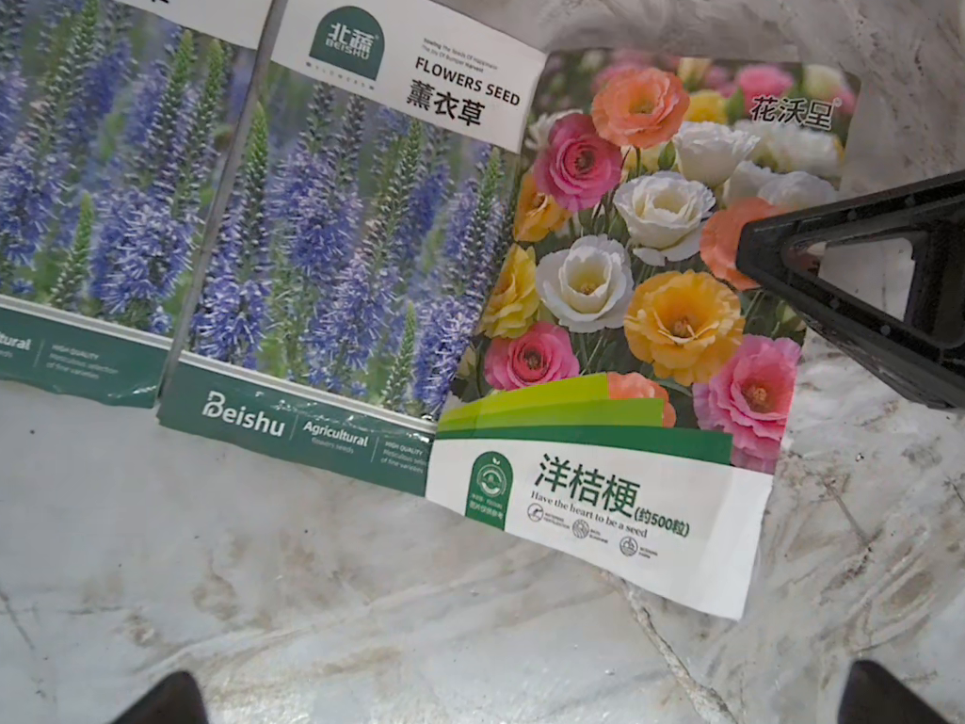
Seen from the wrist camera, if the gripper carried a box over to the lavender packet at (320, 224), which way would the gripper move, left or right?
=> left
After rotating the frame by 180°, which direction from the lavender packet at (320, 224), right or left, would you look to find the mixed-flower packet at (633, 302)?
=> left
